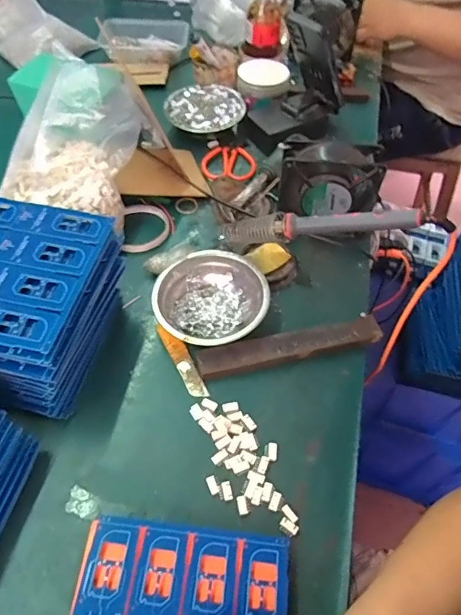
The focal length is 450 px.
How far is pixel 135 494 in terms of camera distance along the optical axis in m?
0.422

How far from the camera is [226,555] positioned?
1.200ft

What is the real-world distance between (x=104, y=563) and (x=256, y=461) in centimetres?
15.5

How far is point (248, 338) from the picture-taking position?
1.648ft

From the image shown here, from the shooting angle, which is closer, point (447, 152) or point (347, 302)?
point (347, 302)

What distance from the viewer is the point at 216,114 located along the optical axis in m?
0.718

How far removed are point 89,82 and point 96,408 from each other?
13.68 inches

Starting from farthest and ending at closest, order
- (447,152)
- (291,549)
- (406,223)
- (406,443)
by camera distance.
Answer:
(447,152) > (406,443) > (406,223) > (291,549)

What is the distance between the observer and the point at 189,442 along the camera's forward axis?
44.6cm

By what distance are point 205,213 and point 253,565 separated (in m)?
0.442

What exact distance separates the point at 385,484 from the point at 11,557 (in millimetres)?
954

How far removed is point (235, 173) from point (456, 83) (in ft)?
2.262

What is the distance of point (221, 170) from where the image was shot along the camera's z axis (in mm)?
695

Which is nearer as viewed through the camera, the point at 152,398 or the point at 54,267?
the point at 54,267

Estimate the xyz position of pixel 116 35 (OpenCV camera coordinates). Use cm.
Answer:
(-23.3, -55.8, 92.0)

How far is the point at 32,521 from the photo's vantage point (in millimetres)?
407

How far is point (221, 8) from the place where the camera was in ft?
2.896

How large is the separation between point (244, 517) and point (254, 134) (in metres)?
0.567

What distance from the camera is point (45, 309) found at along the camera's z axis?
0.389m

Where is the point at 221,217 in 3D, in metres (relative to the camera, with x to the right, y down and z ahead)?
(-0.013, -0.126, 0.626)

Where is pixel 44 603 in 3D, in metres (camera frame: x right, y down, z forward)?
(-0.151, 0.239, 0.363)

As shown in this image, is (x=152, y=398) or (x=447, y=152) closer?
(x=152, y=398)

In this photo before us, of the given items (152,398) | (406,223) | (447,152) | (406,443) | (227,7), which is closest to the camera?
(406,223)
